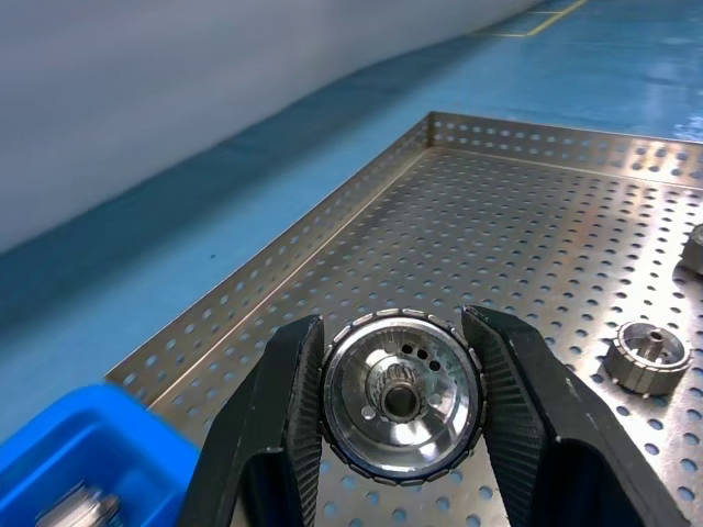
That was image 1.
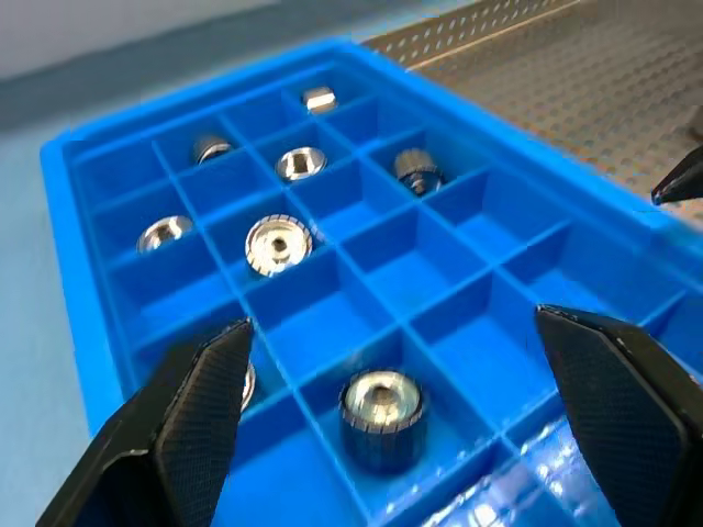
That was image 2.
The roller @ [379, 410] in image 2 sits 16.9cm from the camera.
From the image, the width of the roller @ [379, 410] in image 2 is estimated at 3.3cm.
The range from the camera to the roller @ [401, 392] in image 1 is 8.4cm.
